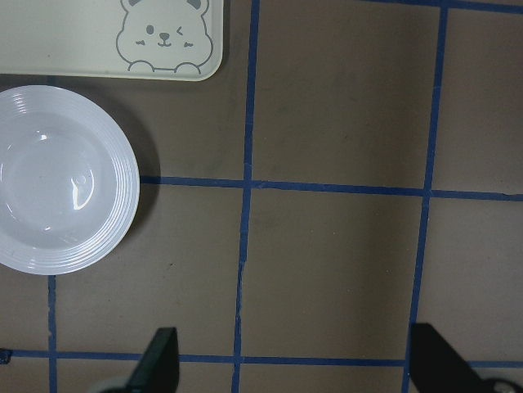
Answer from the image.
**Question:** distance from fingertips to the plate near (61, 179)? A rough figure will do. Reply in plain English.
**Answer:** I estimate 42 centimetres.

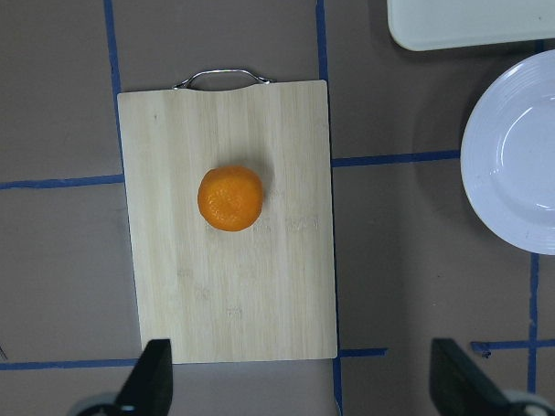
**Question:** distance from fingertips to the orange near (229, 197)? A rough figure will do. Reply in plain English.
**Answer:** I estimate 28 centimetres.

